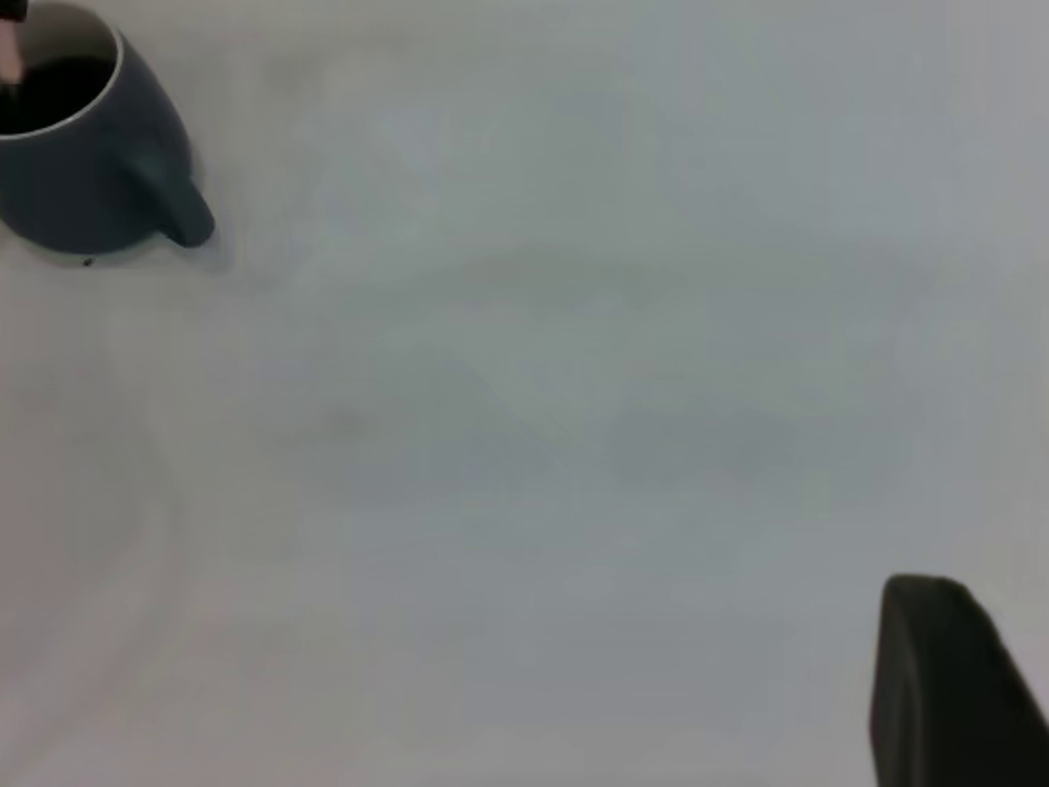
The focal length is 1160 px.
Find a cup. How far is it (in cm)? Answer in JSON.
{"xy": [79, 178], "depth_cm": 51.0}
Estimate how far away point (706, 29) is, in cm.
63.5
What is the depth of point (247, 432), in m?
0.512
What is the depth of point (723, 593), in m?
0.480
